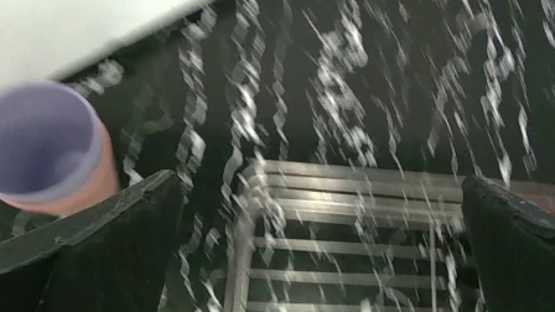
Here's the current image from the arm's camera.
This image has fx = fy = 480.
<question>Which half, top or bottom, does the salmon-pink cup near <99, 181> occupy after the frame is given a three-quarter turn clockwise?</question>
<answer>Bottom.</answer>
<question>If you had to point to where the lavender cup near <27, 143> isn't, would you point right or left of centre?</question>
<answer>Right.</answer>
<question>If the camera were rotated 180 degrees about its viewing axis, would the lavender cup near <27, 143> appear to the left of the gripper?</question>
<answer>No.</answer>
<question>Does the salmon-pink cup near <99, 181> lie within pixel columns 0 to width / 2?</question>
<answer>Yes.</answer>
